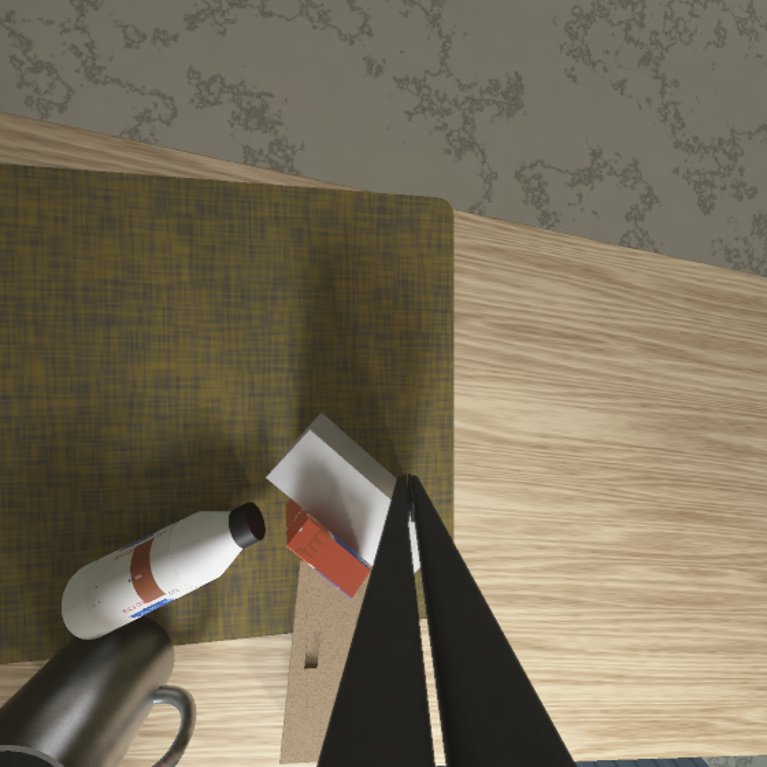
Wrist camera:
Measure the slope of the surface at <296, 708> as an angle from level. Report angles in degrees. 0
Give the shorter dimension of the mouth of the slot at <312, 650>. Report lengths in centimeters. 1
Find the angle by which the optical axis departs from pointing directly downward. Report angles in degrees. 7
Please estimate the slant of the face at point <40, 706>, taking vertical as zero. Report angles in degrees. 0
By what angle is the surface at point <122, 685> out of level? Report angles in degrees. 90
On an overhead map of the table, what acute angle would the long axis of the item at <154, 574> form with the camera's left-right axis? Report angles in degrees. 24
